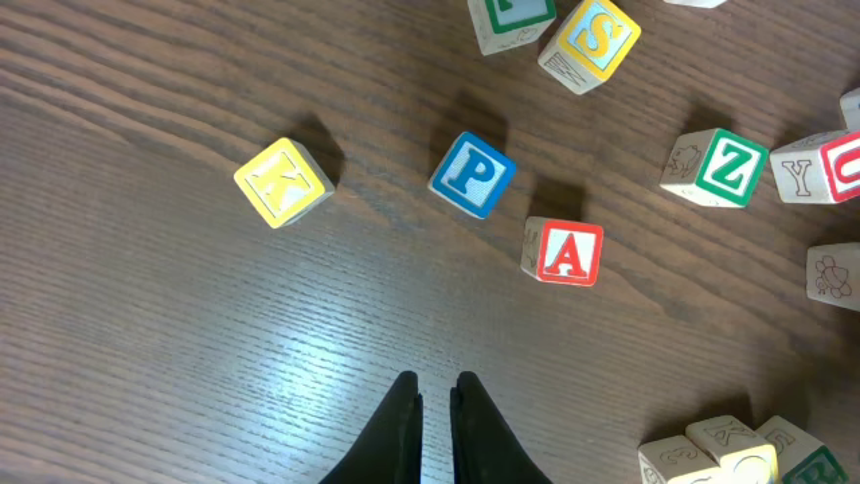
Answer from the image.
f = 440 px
If the yellow cube at <282, 180> and the blue-lettered cube at <473, 175> traded places, would the blue-lettered cube at <473, 175> end up to the right or left of the yellow cube at <282, 180>? Answer: left
If you numbered the yellow cube at <282, 180> and the blue-lettered cube at <473, 175> from left to right, which would get number 1: the yellow cube at <282, 180> or the blue-lettered cube at <473, 175>? Answer: the yellow cube
